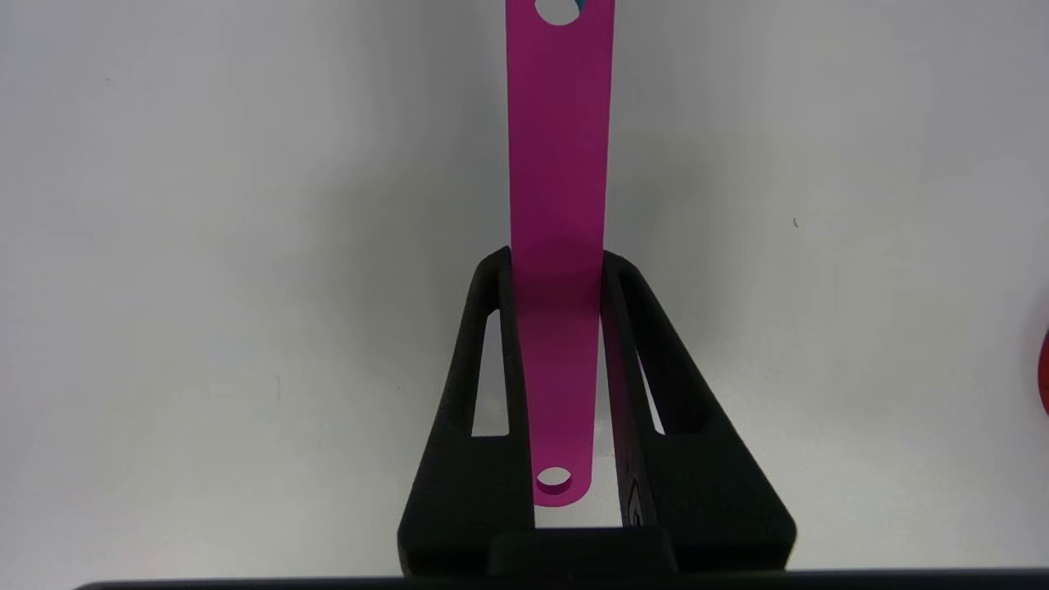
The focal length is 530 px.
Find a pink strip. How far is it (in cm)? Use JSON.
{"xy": [559, 56], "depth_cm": 10.3}
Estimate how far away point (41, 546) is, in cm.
16.6
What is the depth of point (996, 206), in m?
0.149
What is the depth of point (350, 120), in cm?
14.3
